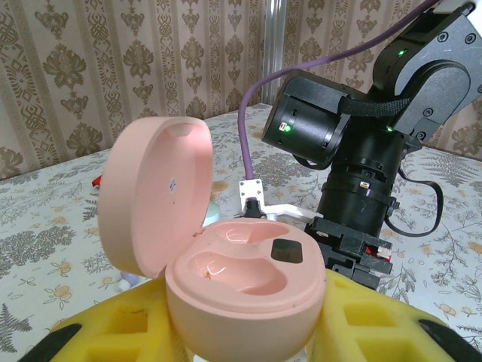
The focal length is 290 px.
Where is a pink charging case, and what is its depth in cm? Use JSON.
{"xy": [245, 278], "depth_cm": 7.4}
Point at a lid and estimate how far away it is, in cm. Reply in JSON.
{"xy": [154, 194], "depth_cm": 7.6}
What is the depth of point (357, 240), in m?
0.214
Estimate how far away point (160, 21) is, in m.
0.602
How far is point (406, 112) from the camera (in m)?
0.212
